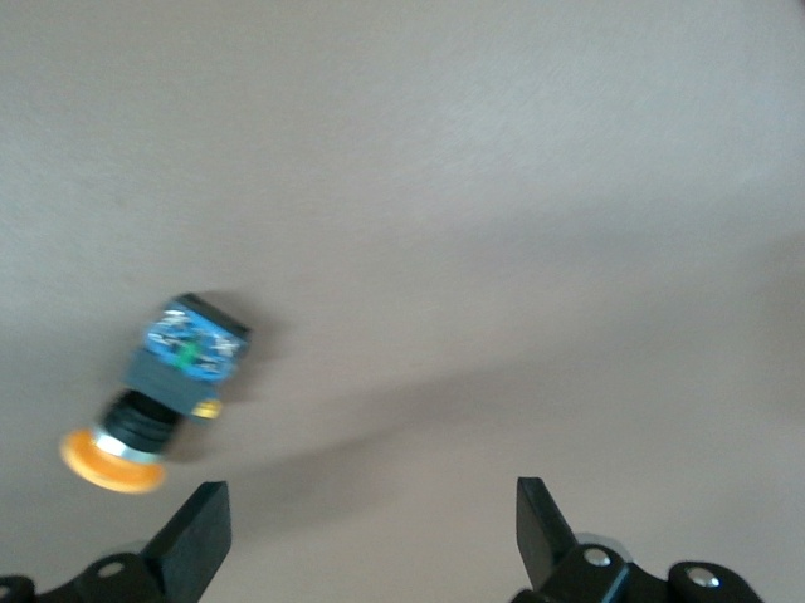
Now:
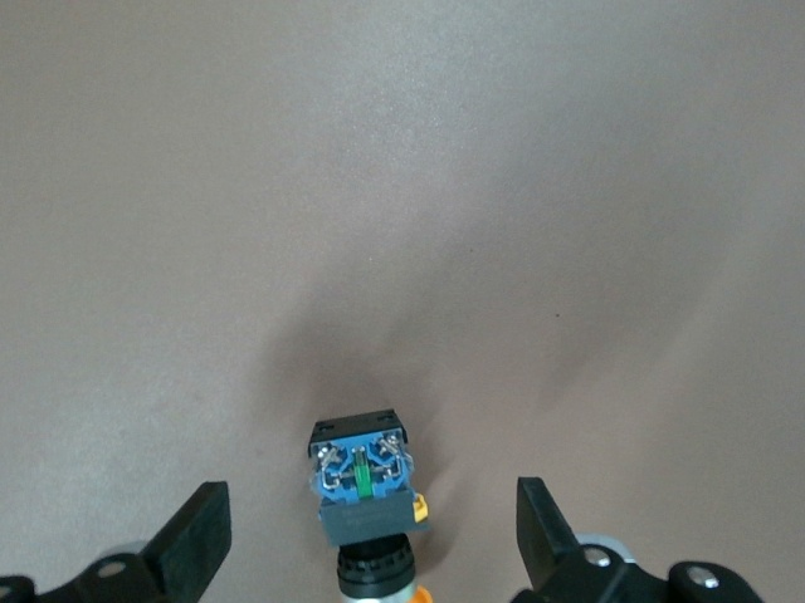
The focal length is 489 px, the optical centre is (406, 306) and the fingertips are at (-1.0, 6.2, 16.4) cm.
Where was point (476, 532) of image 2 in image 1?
[234, 461]
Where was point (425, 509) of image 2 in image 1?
[210, 413]
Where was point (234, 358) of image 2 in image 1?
[172, 198]
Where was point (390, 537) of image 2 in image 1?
[169, 410]
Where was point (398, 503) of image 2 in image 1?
[196, 391]
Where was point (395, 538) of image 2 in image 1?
[172, 414]
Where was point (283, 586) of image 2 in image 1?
[58, 383]
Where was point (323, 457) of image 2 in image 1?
[172, 317]
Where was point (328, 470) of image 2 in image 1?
[166, 328]
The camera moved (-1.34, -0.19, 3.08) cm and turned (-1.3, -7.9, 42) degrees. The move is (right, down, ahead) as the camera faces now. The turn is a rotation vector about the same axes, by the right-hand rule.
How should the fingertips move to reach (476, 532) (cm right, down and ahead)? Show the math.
Match in image 1: (234, 461)
Lens distortion: small
Without the rotation = (234, 461) rotated by (1.3, 7.9, -42) degrees = (440, 496)
Shift in x = 440 - 476 = -36 px
Pixels from centre = 440 - 406 = 34 px
Depth = (focal length · move right - pixels from centre · move ahead) / shift = (489 · (-1.34) - 34 · 3.08) / (-36) = (-655.26 - 104.72) / (-36) = -759.98 / (-36) = 21.1 cm
Right of the camera = (x - centre x) · depth / focal length = (476 - 406) · 21.1 / 489 = 3.0 cm
Down from the camera = (y - centre y) · depth / focal length = (532 - 306) · 21.1 / 489 = 9.8 cm
Offset = (right, down, depth) - fingertips = (3.0, 9.8, 21.1) - (-1.0, 6.2, 16.4) = (4.0, 3.6, 4.7) cm
If I closed now, would that point be between the fingertips? no
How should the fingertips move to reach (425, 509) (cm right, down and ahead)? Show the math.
Match in image 1: (210, 413)
Lens distortion: small
Without the rotation = (210, 413) rotated by (1.3, 7.9, -42) degrees = (392, 476)
Shift in x = 392 - 425 = -33 px
Pixels from centre = 392 - 406 = -14 px
Depth = (focal length · move right - pixels from centre · move ahead) / shift = (489 · (-1.34) - (-14) · 3.08) / (-33) = (-655.26 - (-43.12)) / (-33) = -612.14 / (-33) = 18.5 cm
Right of the camera = (x - centre x) · depth / focal length = (425 - 406) · 18.5 / 489 = 0.7 cm
Down from the camera = (y - centre y) · depth / focal length = (509 - 306) · 18.5 / 489 = 7.7 cm
Offset = (right, down, depth) - fingertips = (0.7, 7.7, 18.5) - (-1.0, 6.2, 16.4) = (1.7, 1.5, 2.1) cm
If I closed now, would that point be between the fingertips? no
